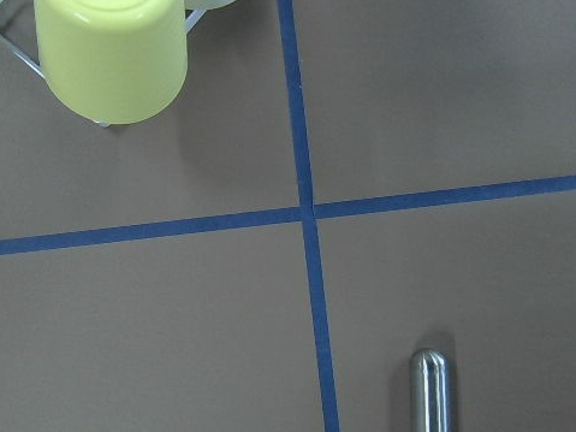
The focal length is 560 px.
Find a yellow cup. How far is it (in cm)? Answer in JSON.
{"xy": [108, 9], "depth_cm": 21.7}
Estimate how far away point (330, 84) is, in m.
0.370
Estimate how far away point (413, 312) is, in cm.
37.3
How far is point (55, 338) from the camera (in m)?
0.375
